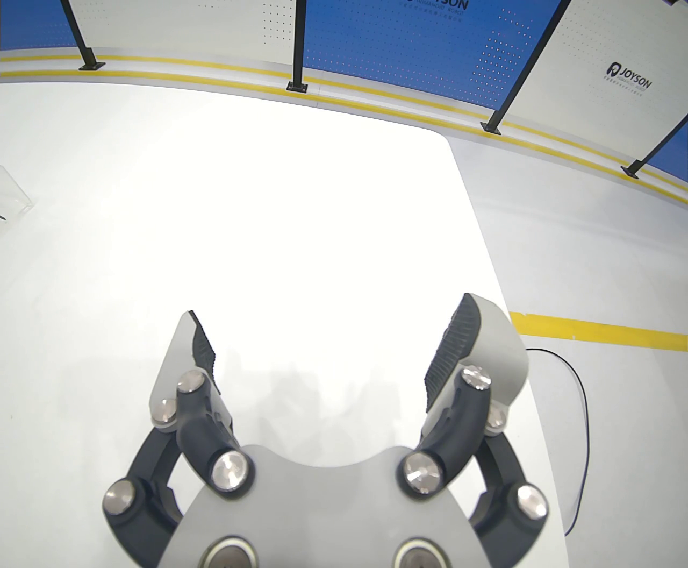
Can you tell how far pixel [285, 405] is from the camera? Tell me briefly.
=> That's 0.170 m.
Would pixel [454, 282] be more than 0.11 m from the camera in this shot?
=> Yes.
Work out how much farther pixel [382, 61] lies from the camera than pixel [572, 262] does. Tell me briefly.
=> 0.274 m farther.
